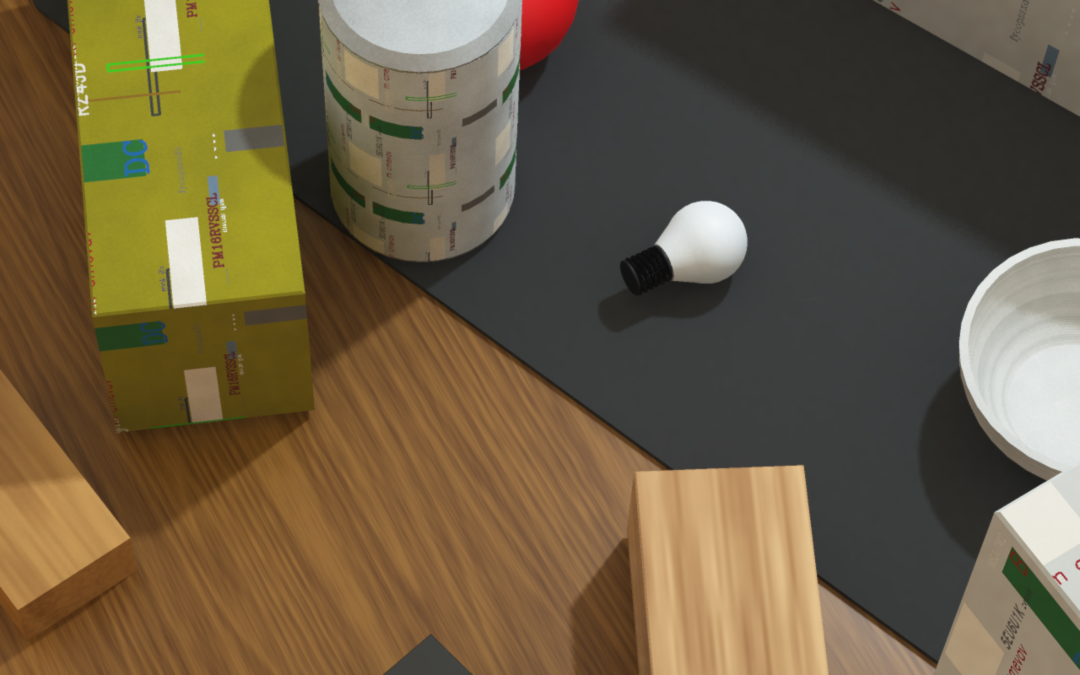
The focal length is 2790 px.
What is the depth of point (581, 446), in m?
0.957
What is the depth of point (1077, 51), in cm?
100.2
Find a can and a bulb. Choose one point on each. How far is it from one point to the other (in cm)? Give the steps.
Can: at (421, 121), depth ≈ 91.0 cm
Bulb: at (690, 249), depth ≈ 96.7 cm
Gap in the image plane ≈ 9.9 cm
Depth gap = 96.7 - 91.0 = 5.7 cm
Total distance = √(gap in the image plane² + depth gap²) = √(9.9² + 5.7²) = 11.4 cm
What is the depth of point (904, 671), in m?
0.918
